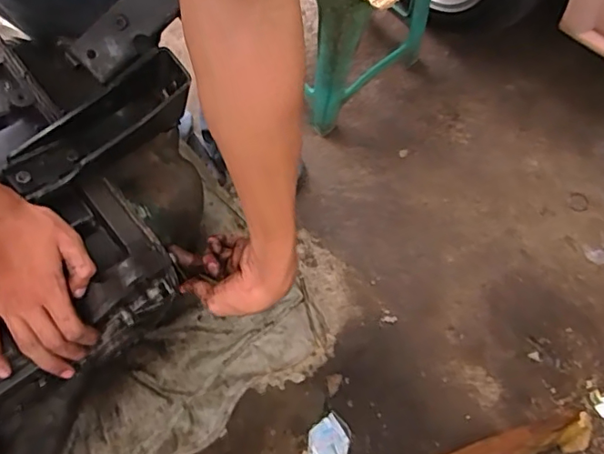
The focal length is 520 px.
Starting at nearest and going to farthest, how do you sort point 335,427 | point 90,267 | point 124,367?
point 90,267
point 124,367
point 335,427

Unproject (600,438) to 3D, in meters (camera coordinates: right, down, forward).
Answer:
(0.578, 0.407, 1.123)

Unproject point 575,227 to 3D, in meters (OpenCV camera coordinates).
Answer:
(0.609, -0.005, 1.234)

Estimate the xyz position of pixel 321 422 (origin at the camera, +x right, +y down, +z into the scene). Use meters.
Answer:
(0.034, 0.393, 1.118)

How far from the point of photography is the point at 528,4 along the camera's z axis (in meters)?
1.025

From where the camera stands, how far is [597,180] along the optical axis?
1.262 metres

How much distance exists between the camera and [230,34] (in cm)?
31.1

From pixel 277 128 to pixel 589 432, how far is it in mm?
1064

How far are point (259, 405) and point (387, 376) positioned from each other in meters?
0.274

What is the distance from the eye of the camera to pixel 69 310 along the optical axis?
0.430 meters

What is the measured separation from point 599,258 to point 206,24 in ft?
3.876

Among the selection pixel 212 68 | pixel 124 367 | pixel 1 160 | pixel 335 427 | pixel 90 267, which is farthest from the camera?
pixel 335 427

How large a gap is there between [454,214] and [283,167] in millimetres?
907

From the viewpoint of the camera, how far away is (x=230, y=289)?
1.581 feet

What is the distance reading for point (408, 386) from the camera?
1.149 meters

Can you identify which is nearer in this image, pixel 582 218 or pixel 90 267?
pixel 90 267

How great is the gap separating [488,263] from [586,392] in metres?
0.310

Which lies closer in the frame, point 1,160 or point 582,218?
point 1,160

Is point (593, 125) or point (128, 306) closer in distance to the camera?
point (128, 306)

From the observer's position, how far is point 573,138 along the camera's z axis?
128.4 cm

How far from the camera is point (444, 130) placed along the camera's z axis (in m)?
1.272

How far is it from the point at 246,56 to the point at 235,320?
0.375 m

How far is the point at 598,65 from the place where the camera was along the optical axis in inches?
51.51
